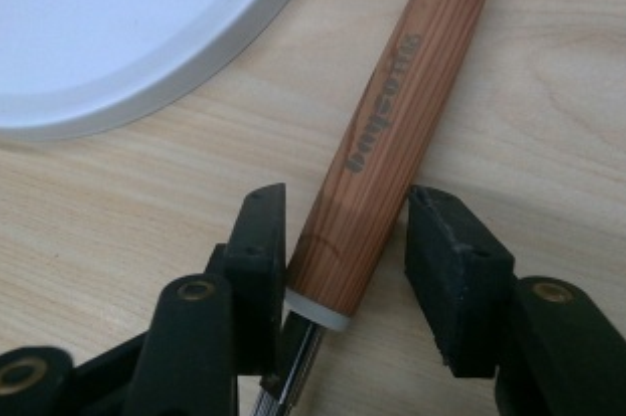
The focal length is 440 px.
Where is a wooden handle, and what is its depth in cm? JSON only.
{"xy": [403, 101], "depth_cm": 10.4}
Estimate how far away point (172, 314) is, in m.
0.062
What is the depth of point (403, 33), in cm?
11.3
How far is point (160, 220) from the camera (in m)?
0.138
